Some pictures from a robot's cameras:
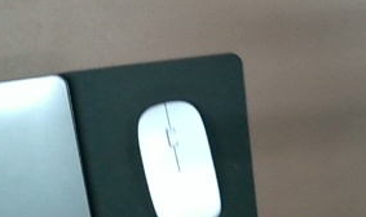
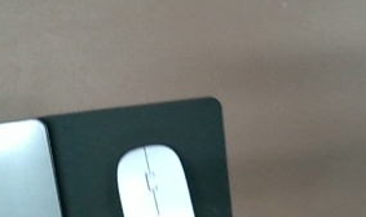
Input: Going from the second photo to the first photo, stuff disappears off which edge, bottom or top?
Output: top
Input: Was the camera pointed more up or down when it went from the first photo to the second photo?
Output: up
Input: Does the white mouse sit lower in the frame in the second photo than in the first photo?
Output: yes
